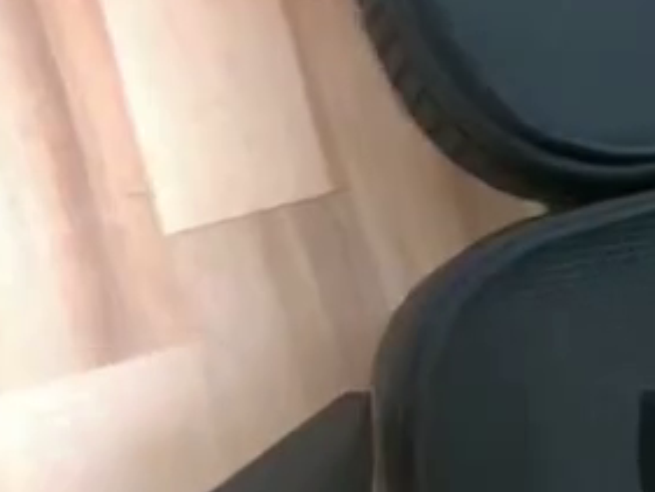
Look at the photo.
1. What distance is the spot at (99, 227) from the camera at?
Approximately 0.187m
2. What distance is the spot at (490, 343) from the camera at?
Approximately 0.113m
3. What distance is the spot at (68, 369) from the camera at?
Approximately 0.181m
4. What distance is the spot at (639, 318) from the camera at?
Approximately 0.117m
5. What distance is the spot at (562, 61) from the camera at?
Approximately 0.117m
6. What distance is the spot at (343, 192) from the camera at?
Approximately 0.189m
